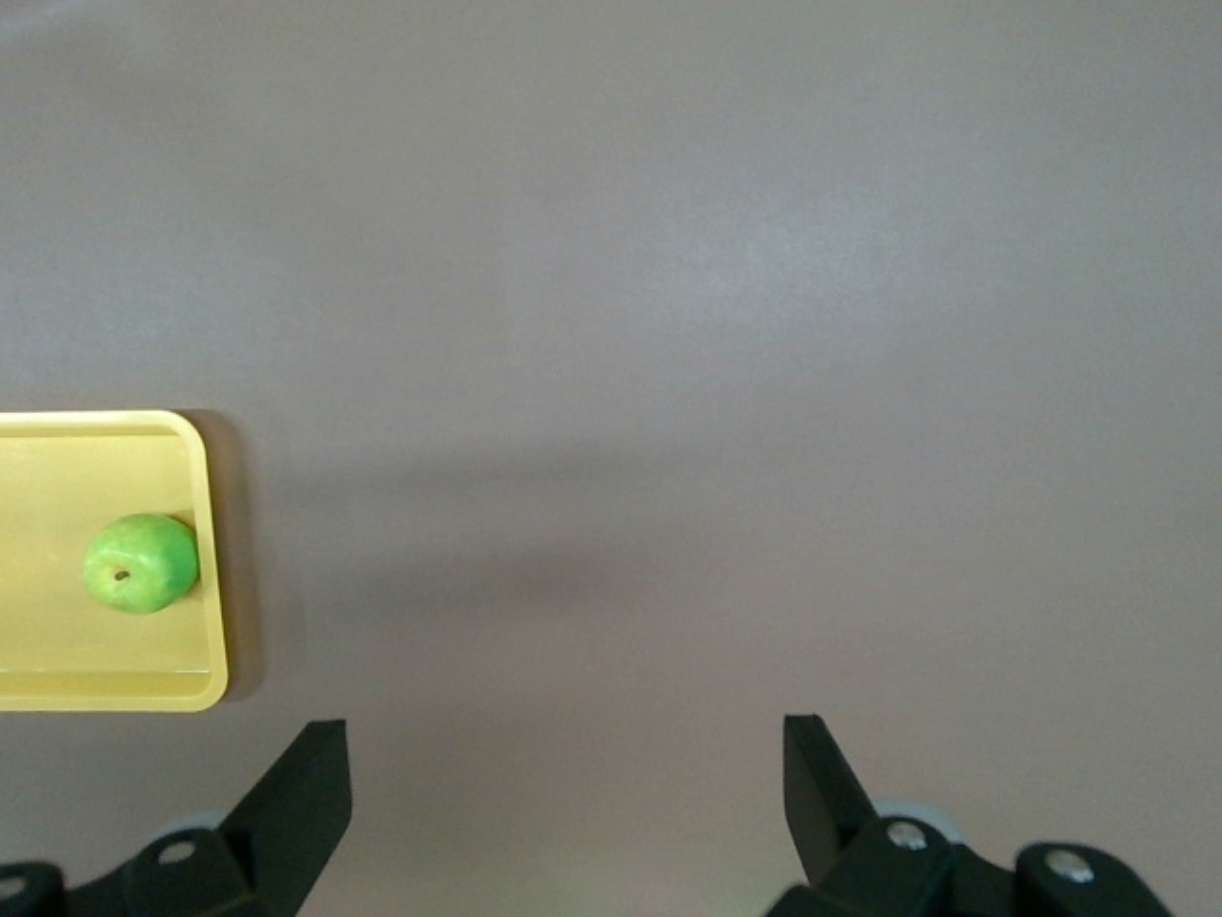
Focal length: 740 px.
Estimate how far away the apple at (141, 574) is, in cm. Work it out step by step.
Actual size ~ 8.0 cm
Edge pixels: (141, 514), (141, 614)
Size in pixels = 614 - 514 = 100 px
Distance from the camera = focal length * actual size / size in pixels = 740 * 8.0 / 100 = 59.2 cm
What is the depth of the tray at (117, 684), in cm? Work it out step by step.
Actual size ~ 26.4 cm
Edge pixels: (115, 411), (115, 709)
Size in pixels = 709 - 411 = 298 px
Distance from the camera = focal length * actual size / size in pixels = 740 * 26.4 / 298 = 65.6 cm
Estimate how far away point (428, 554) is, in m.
0.637
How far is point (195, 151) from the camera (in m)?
0.598
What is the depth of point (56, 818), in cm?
69.8
